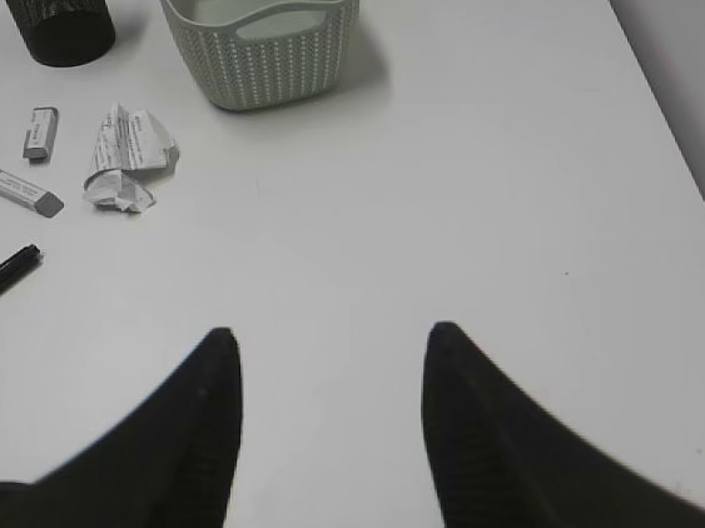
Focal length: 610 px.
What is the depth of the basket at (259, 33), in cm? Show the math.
Actual size: about 13.2 cm
Edges: (174, 38), (348, 38)
Apparent size = 348 - 174 = 174 px
Distance = focal length * actual size / apparent size = 610 * 13.2 / 174 = 46.3 cm
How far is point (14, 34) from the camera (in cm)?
57.1
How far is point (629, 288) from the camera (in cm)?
39.9
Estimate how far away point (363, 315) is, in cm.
38.8
